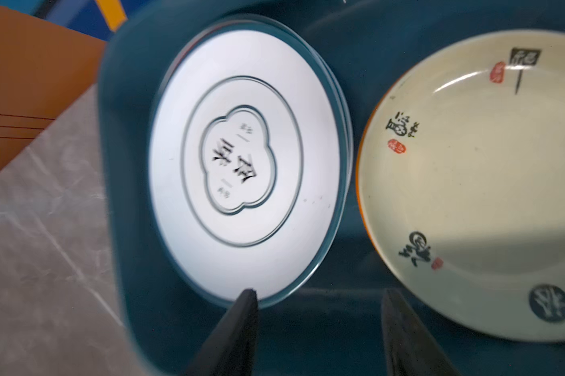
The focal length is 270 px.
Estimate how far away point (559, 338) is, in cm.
13.4
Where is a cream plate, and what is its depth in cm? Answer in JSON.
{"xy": [527, 187], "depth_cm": 15.1}
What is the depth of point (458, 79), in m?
0.159
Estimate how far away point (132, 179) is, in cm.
22.8
